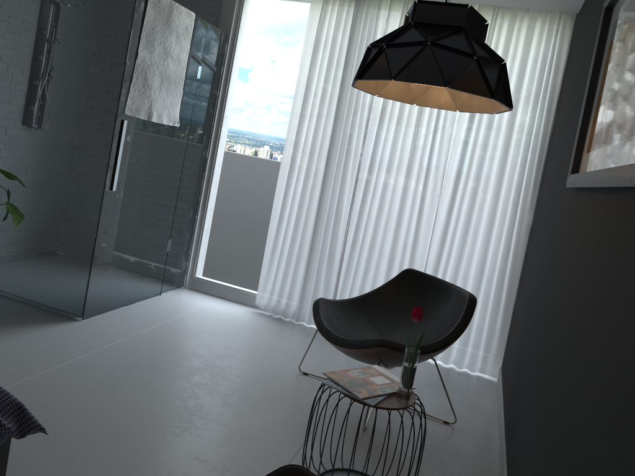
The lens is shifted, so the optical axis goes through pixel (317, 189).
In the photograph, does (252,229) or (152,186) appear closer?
(152,186)

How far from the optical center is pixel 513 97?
3.69 m

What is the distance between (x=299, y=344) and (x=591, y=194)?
2.43 m

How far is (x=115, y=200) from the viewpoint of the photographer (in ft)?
11.4

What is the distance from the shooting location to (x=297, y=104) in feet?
13.7

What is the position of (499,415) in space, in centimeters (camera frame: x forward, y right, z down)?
(306, 102, 127)

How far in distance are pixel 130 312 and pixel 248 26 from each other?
2372 mm

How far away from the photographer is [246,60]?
175 inches

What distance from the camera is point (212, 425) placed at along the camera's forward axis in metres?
2.46

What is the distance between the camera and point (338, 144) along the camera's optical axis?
4.11 metres

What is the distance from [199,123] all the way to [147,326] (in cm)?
158

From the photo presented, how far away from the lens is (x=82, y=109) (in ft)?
11.1

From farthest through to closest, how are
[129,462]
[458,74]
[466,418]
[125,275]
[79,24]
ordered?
1. [125,275]
2. [79,24]
3. [466,418]
4. [129,462]
5. [458,74]

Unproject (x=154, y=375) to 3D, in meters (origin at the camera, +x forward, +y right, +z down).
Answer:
(2.84, -0.85, 0.97)

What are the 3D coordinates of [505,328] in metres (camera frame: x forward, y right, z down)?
(3.71, 1.27, 0.95)

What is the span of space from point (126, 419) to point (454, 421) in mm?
1666

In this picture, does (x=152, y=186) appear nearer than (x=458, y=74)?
No

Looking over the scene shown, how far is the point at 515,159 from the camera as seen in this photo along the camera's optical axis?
3683 mm

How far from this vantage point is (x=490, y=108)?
2156 mm

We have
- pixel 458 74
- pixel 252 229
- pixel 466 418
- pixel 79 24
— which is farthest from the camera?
pixel 252 229

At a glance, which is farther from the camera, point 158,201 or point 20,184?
point 158,201

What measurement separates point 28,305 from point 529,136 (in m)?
3.42

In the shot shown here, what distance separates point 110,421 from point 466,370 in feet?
7.98
